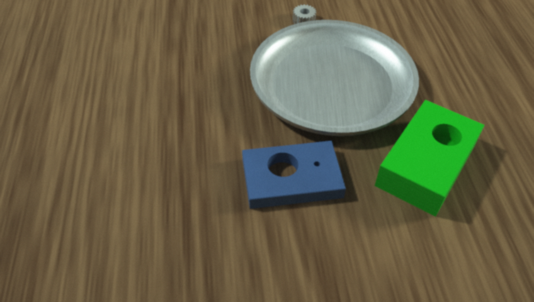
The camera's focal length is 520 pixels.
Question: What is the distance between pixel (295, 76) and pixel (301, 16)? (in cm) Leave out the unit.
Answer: 8

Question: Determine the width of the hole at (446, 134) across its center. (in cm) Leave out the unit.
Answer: 2

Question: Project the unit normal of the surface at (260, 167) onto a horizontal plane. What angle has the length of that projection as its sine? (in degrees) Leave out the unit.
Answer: 0

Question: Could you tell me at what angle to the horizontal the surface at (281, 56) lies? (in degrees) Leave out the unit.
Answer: 22

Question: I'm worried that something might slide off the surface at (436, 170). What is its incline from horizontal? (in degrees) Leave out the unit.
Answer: 0

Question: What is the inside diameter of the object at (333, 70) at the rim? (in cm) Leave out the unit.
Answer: 14

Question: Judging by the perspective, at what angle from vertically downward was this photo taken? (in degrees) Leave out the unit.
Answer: 40

